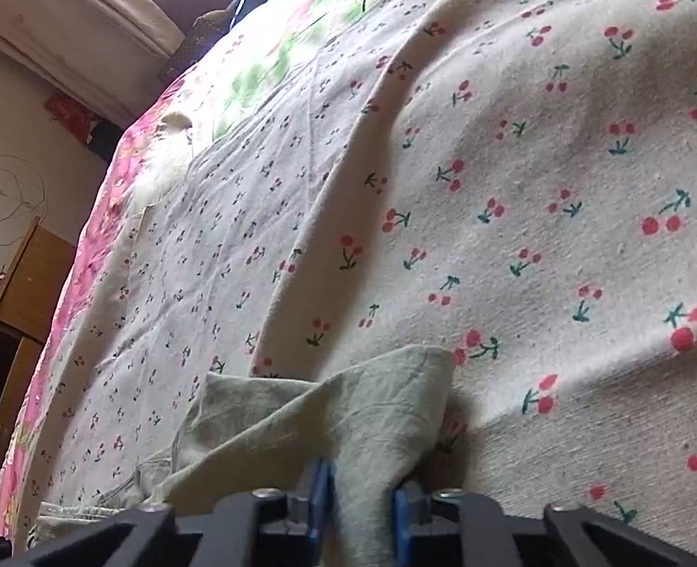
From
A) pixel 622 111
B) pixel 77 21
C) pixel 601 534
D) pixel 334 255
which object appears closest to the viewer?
pixel 601 534

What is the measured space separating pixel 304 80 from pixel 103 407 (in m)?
0.336

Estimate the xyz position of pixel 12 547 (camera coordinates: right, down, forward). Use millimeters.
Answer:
(-392, 291, 456)

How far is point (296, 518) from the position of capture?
0.092 metres

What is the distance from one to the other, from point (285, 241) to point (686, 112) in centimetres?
22.7

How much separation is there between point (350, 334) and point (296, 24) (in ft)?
1.647

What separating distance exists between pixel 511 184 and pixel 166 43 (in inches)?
80.71

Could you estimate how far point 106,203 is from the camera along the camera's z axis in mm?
1068

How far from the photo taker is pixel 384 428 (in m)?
0.131

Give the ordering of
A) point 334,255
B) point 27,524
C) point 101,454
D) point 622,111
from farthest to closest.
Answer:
point 27,524
point 101,454
point 334,255
point 622,111

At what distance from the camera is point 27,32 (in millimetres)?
1825

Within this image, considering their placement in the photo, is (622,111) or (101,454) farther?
(101,454)

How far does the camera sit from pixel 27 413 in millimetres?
786

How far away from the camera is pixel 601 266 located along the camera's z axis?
0.146 meters

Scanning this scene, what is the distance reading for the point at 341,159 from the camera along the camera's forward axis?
26.5 cm

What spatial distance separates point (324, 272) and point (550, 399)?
0.141 m

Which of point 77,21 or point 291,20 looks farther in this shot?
point 77,21

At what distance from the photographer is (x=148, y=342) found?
41.8 centimetres

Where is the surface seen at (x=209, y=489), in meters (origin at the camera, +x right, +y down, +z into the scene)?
(-0.048, 0.069, 0.164)

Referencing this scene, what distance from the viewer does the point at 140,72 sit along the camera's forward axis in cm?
199.3

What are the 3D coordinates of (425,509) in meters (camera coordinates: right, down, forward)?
(0.015, 0.043, 0.094)

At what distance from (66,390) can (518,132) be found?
490mm

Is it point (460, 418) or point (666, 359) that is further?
point (460, 418)
